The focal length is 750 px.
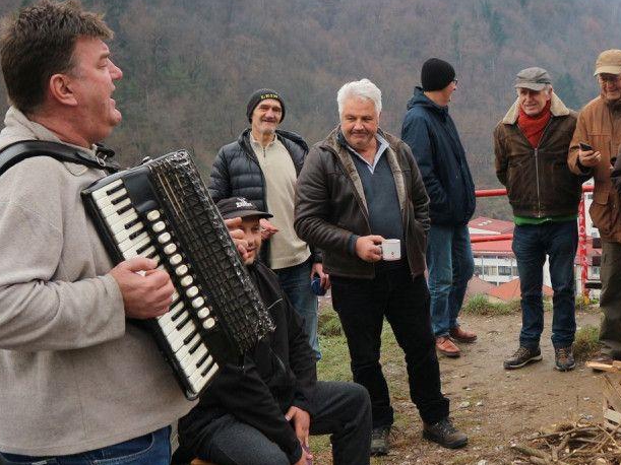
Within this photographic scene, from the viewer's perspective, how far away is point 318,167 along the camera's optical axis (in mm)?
4091

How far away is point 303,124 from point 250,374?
49.6m

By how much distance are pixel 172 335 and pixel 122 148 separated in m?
44.9

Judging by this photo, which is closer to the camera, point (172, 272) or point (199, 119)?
point (172, 272)

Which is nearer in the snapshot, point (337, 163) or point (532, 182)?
point (337, 163)

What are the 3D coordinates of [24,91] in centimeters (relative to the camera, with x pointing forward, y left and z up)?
(209, 73, 37)

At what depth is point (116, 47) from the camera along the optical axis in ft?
189

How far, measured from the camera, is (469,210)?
5529 mm

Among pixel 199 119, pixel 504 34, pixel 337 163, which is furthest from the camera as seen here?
pixel 504 34

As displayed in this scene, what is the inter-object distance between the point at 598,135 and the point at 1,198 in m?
4.25

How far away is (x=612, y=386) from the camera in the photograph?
14.0 ft

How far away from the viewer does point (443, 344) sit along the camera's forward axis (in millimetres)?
6154

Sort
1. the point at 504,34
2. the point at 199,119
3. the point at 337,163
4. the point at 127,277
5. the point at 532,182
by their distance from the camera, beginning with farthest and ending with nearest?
1. the point at 504,34
2. the point at 199,119
3. the point at 532,182
4. the point at 337,163
5. the point at 127,277

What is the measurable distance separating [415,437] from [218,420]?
203 cm

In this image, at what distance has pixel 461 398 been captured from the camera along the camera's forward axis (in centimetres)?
522

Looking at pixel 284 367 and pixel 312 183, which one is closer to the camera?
pixel 284 367

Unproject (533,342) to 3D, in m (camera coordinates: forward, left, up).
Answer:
(5.61, -1.73, -0.86)

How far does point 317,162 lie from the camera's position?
4101 mm

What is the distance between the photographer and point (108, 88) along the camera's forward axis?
2.16 metres

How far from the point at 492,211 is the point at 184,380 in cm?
3145

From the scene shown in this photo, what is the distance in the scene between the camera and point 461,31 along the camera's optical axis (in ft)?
235

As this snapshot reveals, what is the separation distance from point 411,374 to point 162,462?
2.35 metres

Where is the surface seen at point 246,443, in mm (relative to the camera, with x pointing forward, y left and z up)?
(2863, 231, -794)
